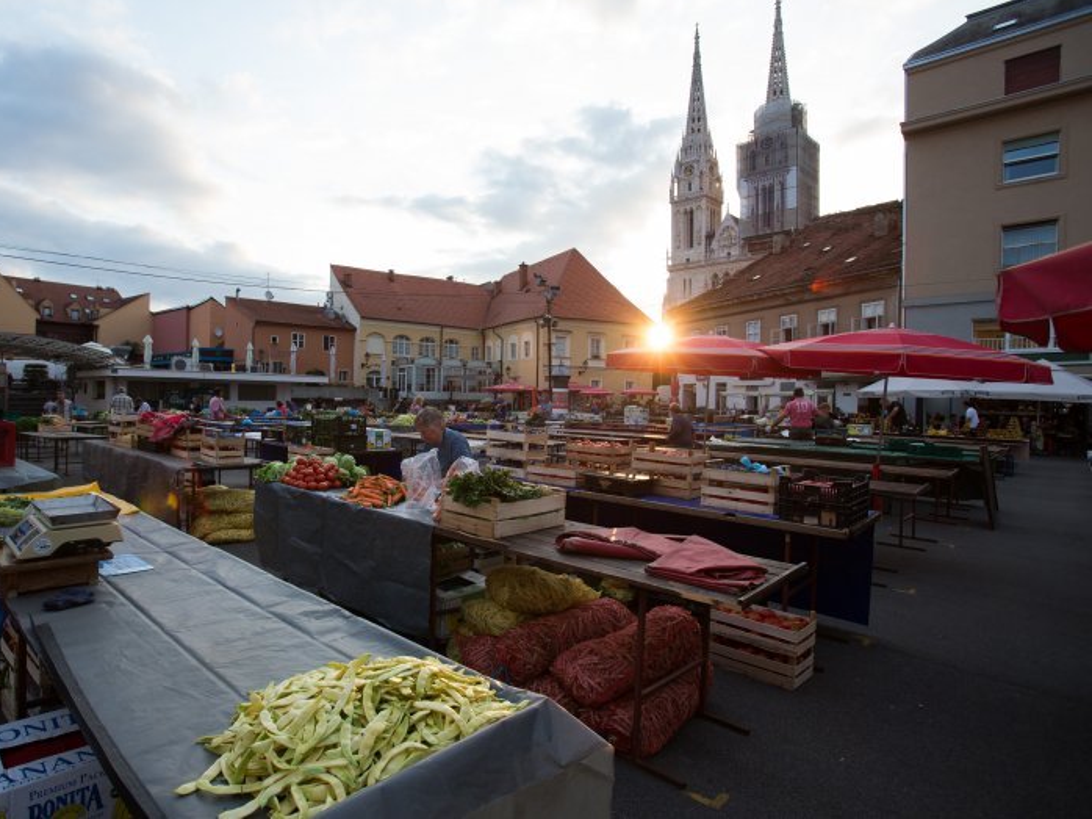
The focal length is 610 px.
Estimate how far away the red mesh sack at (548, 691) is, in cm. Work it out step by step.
Edges: (526, 684), (578, 712)
Physical span ≈ 39.5 cm
Span in pixels = √((578 − 526)² + (712 − 684)²) = 59 px
Distance from the camera = focal length × physical span ÷ span in pixels = 610 × 39.5 ÷ 59 = 408.4 cm
